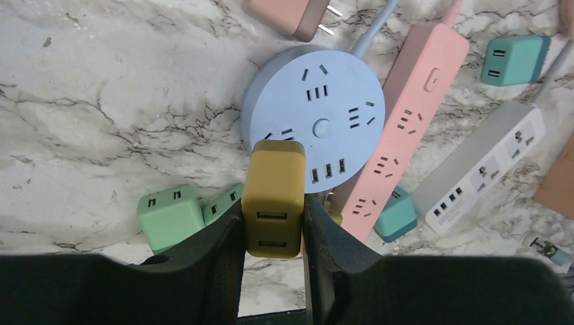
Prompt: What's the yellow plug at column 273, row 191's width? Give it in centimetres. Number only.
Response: 2.5

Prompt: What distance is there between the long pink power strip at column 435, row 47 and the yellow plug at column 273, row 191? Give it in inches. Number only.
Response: 7.2

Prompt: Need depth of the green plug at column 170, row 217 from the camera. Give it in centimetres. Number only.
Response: 20.6

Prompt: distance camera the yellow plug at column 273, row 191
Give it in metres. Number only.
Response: 0.121

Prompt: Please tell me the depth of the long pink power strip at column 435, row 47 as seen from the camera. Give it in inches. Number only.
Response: 8.7

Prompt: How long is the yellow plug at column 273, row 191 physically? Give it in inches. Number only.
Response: 2.1

